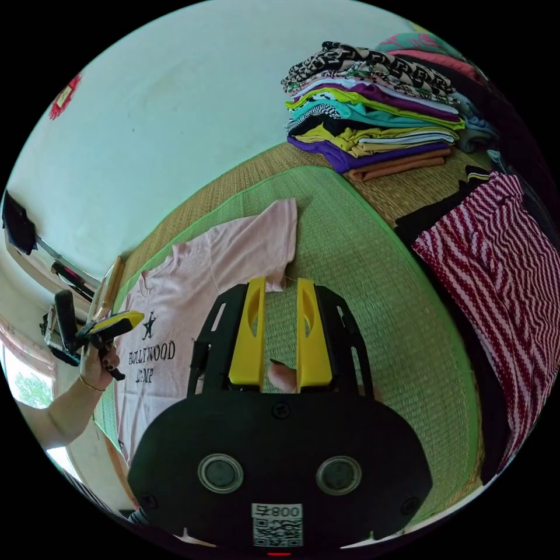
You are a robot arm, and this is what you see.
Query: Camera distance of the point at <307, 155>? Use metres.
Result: 0.429 metres.
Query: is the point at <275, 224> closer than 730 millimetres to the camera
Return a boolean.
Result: True
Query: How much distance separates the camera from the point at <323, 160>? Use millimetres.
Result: 381 millimetres.
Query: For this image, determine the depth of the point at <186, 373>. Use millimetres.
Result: 249 millimetres.
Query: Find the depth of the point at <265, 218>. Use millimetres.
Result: 320 millimetres.
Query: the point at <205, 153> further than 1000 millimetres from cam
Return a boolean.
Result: False
